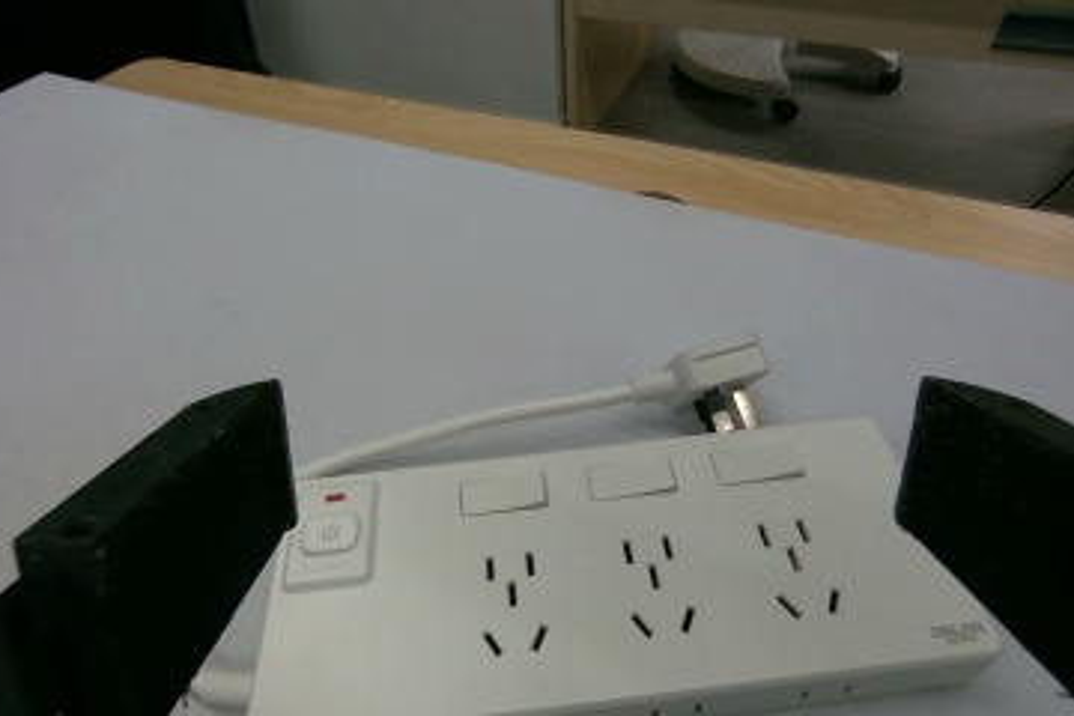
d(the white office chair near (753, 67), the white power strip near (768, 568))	172.7 cm.
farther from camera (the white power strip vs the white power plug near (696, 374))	The white power plug.
